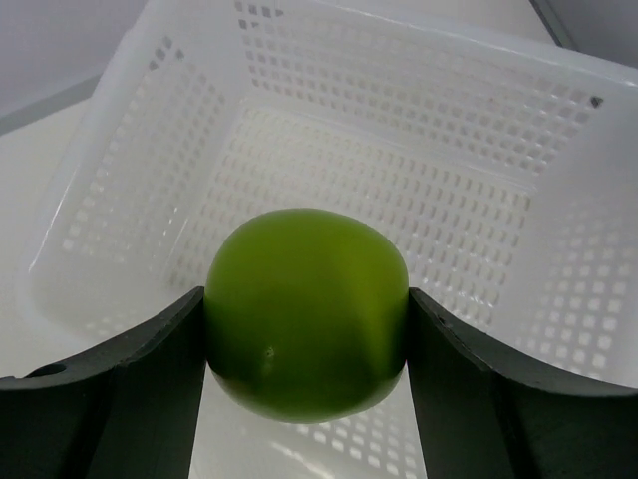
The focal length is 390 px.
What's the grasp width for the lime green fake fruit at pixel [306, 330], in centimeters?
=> I'd put it at 6.4 centimeters.
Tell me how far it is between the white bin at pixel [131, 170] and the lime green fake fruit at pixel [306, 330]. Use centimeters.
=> approx 22.4 centimeters
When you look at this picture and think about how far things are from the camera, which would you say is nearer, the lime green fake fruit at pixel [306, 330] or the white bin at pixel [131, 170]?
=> The lime green fake fruit is closer to the camera.
